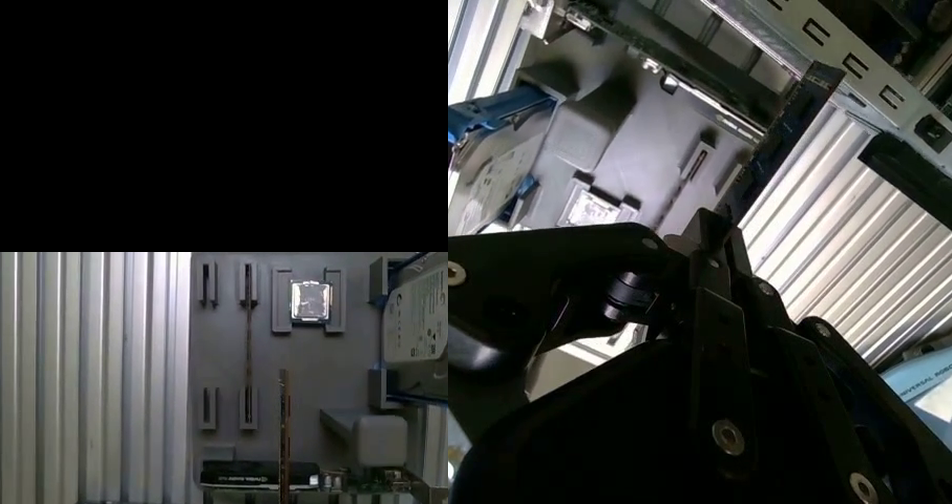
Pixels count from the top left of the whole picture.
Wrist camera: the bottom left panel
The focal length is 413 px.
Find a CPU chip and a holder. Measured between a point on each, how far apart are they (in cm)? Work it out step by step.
CPU chip: at (311, 302), depth ≈ 35.3 cm
Holder: at (233, 361), depth ≈ 36.7 cm
Offset across the image ≈ 8.4 cm
Depth offset = 36.7 − 35.3 = 1.4 cm
Distance = √(offset across the image² + depth offset²) = √(8.4² + 1.4²) = 8.5 cm
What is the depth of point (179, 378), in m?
0.38
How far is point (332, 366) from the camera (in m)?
0.37
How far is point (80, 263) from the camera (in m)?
0.37
